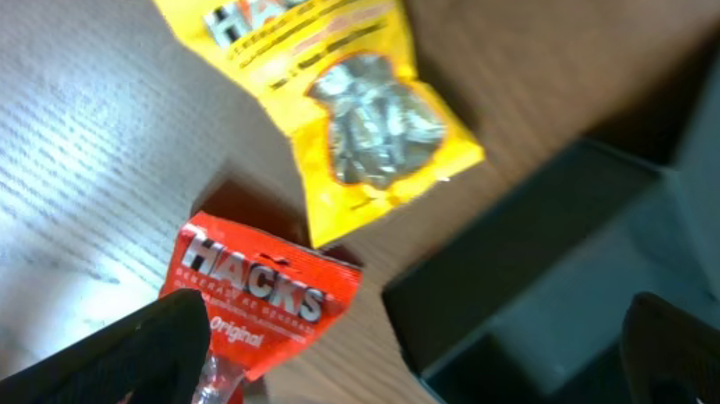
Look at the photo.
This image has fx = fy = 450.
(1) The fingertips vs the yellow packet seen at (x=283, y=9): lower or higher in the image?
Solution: The fingertips are lower in the image.
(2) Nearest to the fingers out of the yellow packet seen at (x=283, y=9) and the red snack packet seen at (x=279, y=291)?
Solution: It's the yellow packet that's closer.
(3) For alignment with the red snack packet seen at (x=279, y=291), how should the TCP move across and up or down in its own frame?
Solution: Move 7.8 cm to the left and 11.9 cm down.
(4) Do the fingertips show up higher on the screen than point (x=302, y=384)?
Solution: Yes.
